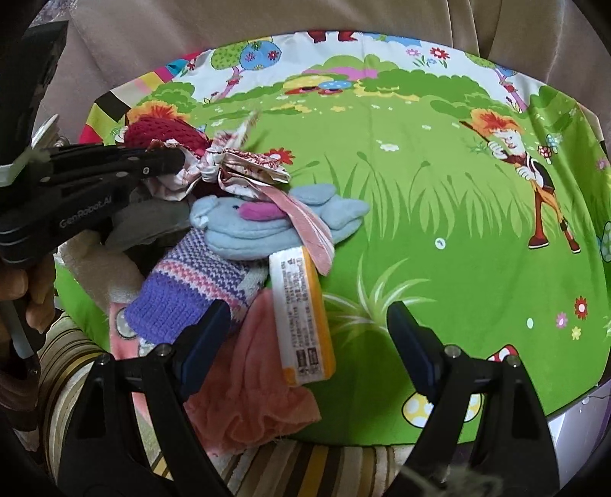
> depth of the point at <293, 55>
roughly 0.390 m
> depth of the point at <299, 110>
roughly 0.297 m
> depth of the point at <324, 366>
roughly 0.100 m
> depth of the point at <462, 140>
roughly 0.233 m
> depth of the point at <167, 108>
roughly 0.349 m
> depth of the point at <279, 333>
roughly 0.112 m
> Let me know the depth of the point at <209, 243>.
roughly 0.133 m
